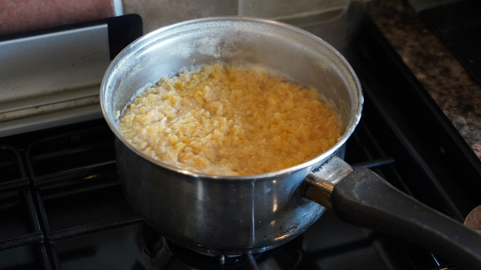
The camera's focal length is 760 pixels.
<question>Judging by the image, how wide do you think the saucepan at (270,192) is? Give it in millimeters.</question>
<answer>~161 millimeters</answer>
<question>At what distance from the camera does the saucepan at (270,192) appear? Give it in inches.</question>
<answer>~19.1 inches</answer>
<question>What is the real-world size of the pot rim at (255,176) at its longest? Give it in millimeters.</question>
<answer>~173 millimeters</answer>
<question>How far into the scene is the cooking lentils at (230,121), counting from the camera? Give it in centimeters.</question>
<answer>~59.2 centimeters</answer>
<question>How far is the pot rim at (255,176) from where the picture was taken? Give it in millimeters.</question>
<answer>~466 millimeters</answer>
